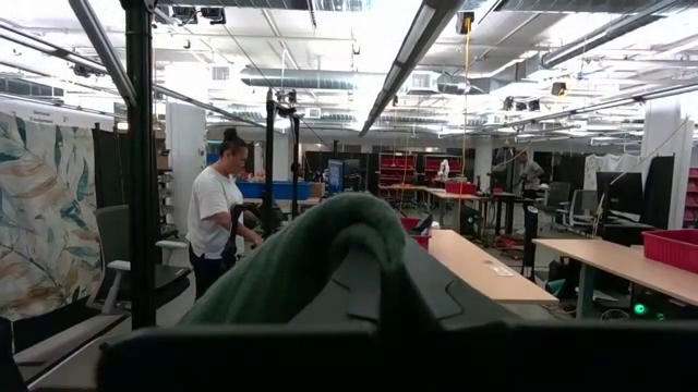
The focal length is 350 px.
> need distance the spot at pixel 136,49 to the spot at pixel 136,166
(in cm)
21.8 centimeters
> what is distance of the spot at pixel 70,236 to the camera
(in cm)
289.2 centimeters
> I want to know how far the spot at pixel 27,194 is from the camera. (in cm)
261.5 centimeters
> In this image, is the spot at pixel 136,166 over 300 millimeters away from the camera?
yes
